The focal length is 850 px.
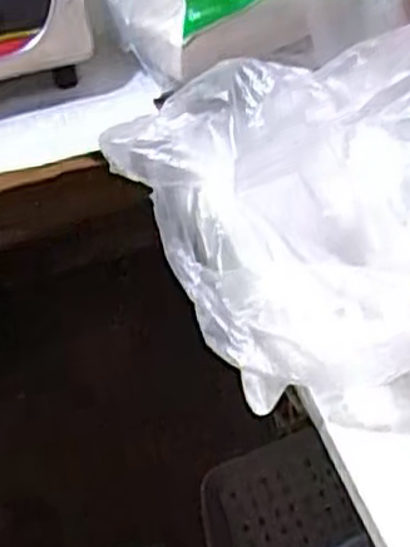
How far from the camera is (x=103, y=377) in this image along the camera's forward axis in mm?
1166

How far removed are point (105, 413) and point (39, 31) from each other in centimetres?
69.4

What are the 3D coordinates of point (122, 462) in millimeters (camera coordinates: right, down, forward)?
(-112, 257, 1206)

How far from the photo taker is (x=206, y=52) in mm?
600

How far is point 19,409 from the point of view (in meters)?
1.168

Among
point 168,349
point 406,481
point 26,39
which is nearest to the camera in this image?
point 406,481

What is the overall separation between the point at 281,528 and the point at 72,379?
0.337m

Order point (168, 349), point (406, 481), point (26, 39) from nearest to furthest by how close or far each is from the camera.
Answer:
1. point (406, 481)
2. point (26, 39)
3. point (168, 349)

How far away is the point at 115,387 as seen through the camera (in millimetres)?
1174

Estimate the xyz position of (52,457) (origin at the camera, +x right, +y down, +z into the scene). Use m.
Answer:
(-0.204, 0.246, 1.192)

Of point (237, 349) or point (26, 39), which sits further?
point (26, 39)

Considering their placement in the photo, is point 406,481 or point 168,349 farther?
point 168,349

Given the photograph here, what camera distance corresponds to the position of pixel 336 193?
1.598 feet

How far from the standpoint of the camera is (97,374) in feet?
3.818

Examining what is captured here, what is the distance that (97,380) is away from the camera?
1.171m

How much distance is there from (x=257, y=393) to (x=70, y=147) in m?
0.226

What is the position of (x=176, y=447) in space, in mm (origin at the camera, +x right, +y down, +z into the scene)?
(-38, 239, 1208)

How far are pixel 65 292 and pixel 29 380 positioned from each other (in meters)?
0.135

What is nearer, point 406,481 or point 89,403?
point 406,481

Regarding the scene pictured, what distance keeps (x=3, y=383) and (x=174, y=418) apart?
235mm

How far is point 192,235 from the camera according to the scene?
53.9 cm

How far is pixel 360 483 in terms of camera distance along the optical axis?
0.437 metres

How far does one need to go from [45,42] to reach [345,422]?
1.121ft
